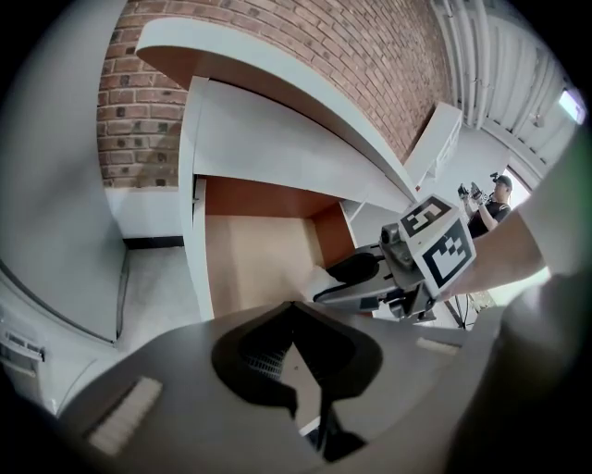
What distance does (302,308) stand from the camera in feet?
0.310

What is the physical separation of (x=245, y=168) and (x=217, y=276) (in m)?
0.171

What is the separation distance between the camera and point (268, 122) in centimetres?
10.0

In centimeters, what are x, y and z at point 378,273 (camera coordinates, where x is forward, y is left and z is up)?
(14.1, -10.0, -4.5)

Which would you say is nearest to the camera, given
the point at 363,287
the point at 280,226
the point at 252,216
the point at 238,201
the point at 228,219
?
the point at 363,287

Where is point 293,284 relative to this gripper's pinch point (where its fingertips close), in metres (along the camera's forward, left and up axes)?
(0.169, 0.003, -0.051)

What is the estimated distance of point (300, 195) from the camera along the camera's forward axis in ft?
0.816

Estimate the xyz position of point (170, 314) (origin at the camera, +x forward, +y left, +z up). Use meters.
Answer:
(0.470, 0.553, -0.368)

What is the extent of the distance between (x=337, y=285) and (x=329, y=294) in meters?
0.021

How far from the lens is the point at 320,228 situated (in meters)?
0.359

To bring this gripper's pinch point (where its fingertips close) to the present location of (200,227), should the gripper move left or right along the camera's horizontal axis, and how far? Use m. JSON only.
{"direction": "left", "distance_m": 0.104}

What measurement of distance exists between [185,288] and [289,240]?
25.22 inches

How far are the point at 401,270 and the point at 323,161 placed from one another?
0.508ft

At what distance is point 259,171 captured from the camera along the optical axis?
0.135 meters

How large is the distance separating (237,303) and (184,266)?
2.152ft

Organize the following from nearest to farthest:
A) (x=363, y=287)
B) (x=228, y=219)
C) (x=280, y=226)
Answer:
(x=363, y=287)
(x=228, y=219)
(x=280, y=226)

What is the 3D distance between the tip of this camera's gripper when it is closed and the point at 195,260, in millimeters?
105

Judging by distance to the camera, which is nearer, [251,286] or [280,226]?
[251,286]

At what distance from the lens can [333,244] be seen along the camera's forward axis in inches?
12.90

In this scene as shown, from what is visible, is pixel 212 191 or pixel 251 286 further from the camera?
pixel 251 286

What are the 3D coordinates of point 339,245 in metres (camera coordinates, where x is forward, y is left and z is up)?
(0.314, -0.113, -0.027)

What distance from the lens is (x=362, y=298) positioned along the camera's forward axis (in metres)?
0.136

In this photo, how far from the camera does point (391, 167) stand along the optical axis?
12.9 centimetres

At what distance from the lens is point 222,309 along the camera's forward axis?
19.1cm

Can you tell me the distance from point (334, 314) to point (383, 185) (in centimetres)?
31.3

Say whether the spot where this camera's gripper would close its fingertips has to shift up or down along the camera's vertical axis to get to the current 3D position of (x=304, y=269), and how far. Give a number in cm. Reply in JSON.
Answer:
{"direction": "down", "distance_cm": 2.7}

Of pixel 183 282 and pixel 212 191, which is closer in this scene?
pixel 212 191
